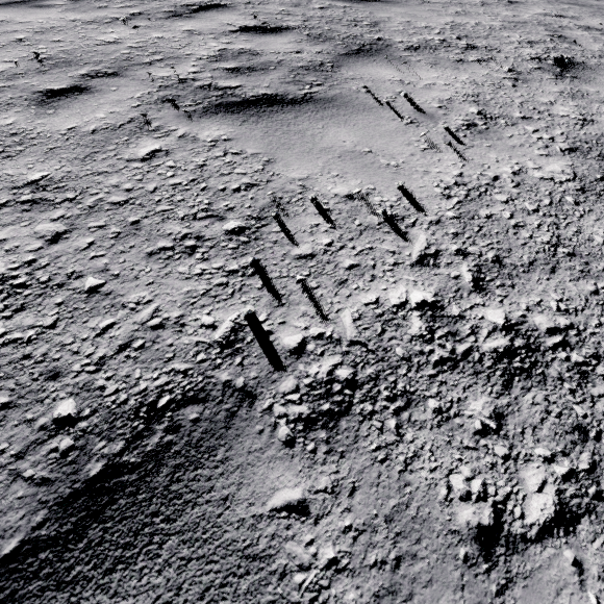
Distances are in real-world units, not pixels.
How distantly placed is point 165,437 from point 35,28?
447 cm

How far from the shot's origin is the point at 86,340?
1158mm

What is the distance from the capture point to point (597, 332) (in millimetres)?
1282

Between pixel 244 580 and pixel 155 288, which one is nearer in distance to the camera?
pixel 244 580

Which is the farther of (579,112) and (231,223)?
(579,112)

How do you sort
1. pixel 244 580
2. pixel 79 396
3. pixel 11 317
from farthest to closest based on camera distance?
pixel 11 317, pixel 79 396, pixel 244 580

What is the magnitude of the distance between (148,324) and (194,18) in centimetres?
417

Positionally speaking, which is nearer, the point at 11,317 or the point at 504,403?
the point at 504,403

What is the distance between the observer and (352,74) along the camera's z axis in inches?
115

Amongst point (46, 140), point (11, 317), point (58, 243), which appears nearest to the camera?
point (11, 317)

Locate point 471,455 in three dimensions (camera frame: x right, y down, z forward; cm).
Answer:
(50, 45, 99)

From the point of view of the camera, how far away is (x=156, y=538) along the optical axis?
0.83 m

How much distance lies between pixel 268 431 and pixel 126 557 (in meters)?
0.44

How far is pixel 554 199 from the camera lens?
1825 mm

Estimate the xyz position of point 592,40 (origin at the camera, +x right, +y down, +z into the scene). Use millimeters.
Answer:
(3937, -3557, 4476)

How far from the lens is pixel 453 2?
553 cm

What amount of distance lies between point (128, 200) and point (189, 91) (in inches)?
54.1

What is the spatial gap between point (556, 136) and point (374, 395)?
2.48 m

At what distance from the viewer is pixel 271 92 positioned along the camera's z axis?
256 cm

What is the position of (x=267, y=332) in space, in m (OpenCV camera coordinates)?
(-0.13, 0.11, 1.21)

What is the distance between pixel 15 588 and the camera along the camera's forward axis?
764 mm

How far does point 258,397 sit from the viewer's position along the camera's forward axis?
3.49ft

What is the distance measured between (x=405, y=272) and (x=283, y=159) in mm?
1029
